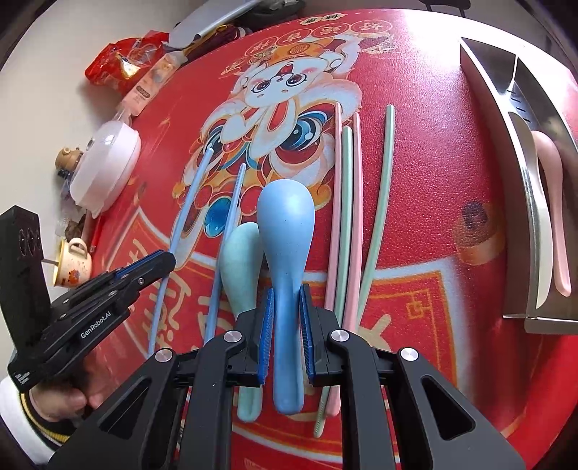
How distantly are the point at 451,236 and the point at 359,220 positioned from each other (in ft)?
0.205

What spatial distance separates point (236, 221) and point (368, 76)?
20.7 centimetres

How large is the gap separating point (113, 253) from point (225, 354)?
347 mm

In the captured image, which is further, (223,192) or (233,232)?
(223,192)

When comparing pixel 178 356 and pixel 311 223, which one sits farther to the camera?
pixel 311 223

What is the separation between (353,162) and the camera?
15.3 cm

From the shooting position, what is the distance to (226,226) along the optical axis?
0.605 ft

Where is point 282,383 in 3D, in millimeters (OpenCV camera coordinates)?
(-1, 69, 92)

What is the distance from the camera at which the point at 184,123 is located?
312mm

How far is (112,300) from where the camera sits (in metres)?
0.104

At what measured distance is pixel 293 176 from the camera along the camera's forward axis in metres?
0.176

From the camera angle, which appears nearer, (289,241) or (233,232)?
(289,241)

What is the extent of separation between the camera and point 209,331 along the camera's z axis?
0.525 feet

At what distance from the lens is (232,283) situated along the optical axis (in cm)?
14.8

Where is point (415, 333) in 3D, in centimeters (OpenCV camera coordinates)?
(7.6, 5.4, 10.6)

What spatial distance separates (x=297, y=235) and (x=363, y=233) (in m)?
0.046

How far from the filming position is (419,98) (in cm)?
14.7
